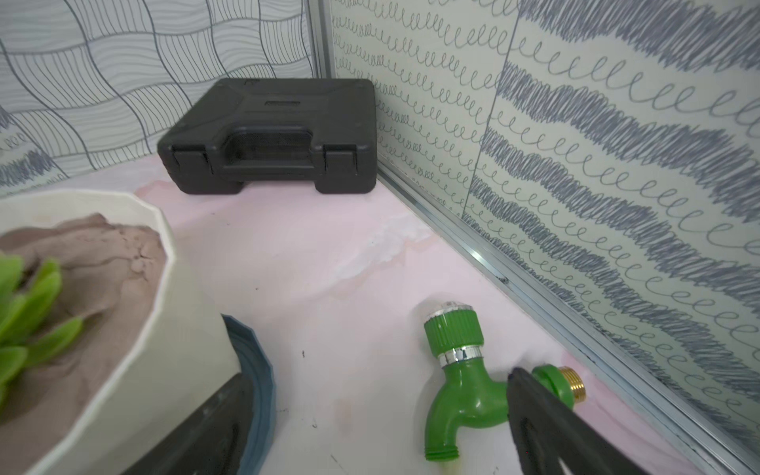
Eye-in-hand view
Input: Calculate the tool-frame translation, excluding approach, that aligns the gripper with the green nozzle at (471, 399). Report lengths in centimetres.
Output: Right 5.7 centimetres, down 7.1 centimetres
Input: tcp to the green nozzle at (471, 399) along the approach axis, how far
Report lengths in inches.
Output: Approximately 1.6 inches
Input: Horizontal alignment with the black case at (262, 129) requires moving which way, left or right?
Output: Left
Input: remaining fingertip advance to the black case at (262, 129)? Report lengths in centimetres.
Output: Approximately 25.1 centimetres
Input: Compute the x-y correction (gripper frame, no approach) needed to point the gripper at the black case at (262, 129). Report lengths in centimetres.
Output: Left 13.0 centimetres, up 5.1 centimetres
